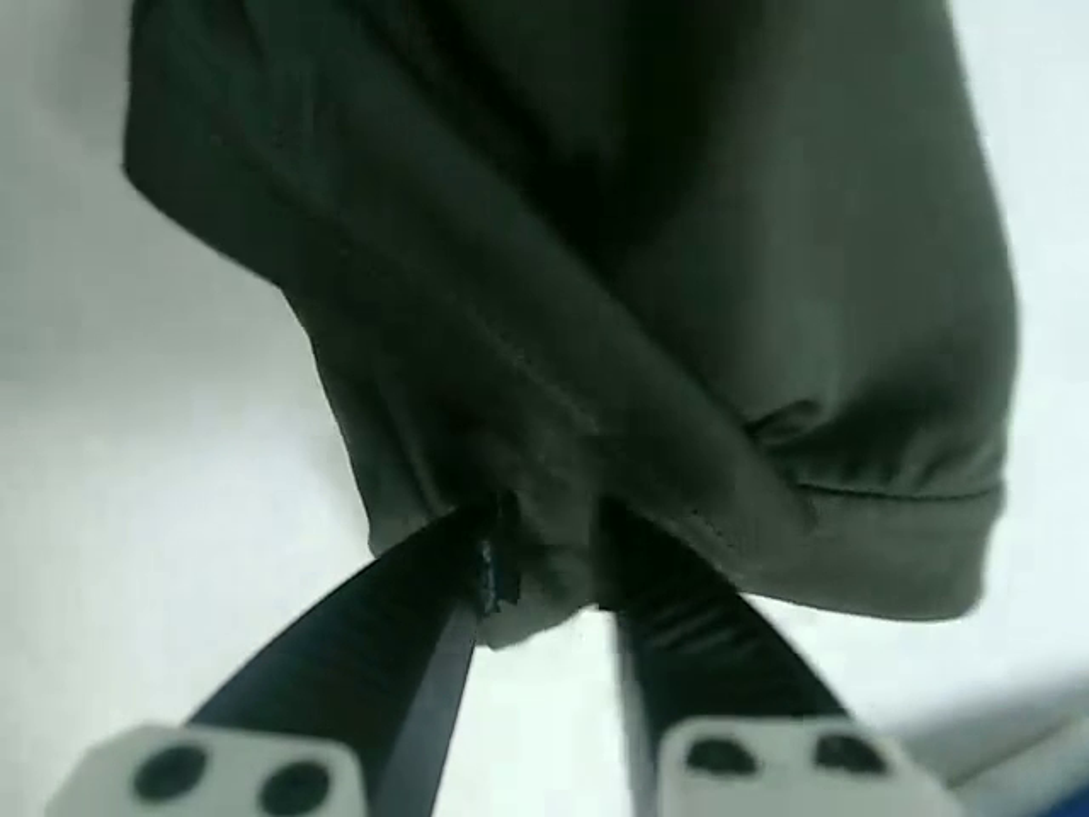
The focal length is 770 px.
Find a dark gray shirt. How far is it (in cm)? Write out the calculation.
Pixel: (647, 256)
Edges: (302, 323), (1016, 323)
Apparent size = 1016 − 302 = 714 px
Actual size ≈ 13.0 cm
Distance = focal length × actual size / apparent size = 770 × 13.0 / 714 = 14.0 cm
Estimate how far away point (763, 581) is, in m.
0.158
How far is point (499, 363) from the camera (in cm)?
13.9
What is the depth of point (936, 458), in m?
0.145
